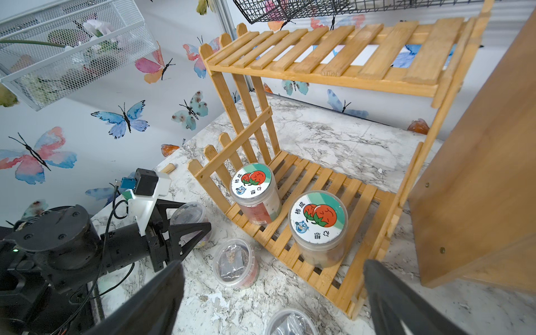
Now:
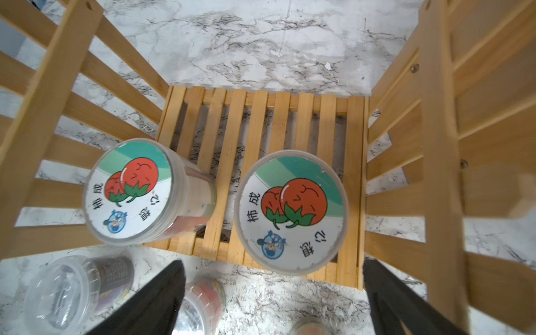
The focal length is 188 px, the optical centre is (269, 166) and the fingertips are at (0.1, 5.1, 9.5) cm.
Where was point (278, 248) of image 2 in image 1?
[304, 229]
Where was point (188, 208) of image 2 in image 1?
[267, 203]
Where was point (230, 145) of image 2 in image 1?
[298, 191]
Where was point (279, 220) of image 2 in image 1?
[309, 218]
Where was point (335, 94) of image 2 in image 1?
[376, 187]
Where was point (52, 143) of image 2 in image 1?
[233, 154]
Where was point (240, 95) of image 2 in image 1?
[316, 166]
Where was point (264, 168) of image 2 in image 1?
[312, 194]
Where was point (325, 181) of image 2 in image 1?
[339, 211]
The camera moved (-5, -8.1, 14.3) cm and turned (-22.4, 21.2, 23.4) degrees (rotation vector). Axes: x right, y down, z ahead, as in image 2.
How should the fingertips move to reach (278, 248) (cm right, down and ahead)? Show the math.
Match in image 1: (304, 229)
Lens distortion: small
Corrected for the turn = (304, 229) rotated by (22.4, -21.2, -23.4) degrees = (241, 150)
Parallax in y = 150 − 248 = -98 px
Pixels from centre = 150 − 166 = -16 px
Depth = (focal length × move down − pixels from centre × move ahead) ÷ parallax = (188 × (-8.1) − (-16) × 14.3) ÷ (-98) = (-1522.8 − (-228.8)) ÷ (-98) = -1294 ÷ (-98) = 13.2 cm
Right of the camera ≈ 0.7 cm
Down from the camera ≈ 5.4 cm
From the fingertips = (right, down, depth) − fingertips = (0.7, 5.4, 13.2) − (0.1, 5.1, 9.5) = (0.6, 0.3, 3.7) cm
Between the fingers? no
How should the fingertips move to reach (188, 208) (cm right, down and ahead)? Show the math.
Match in image 1: (267, 203)
Lens distortion: small
Corrected for the turn = (267, 203) rotated by (22.4, -21.2, -23.4) degrees = (196, 143)
Parallax in y = 143 − 208 = -65 px
Pixels from centre = 143 − 166 = -23 px
Depth = (focal length × move down − pixels from centre × move ahead) ÷ parallax = (188 × (-8.1) − (-23) × 14.3) ÷ (-65) = (-1522.8 − (-328.9)) ÷ (-65) = -1193.9 ÷ (-65) = 18.4 cm
Right of the camera ≈ -7.9 cm
Down from the camera ≈ 3.9 cm
From the fingertips = (right, down, depth) − fingertips = (-7.9, 3.9, 18.4) − (0.1, 5.1, 9.5) = (-8.0, -1.2, 8.9) cm
Between the fingers? no
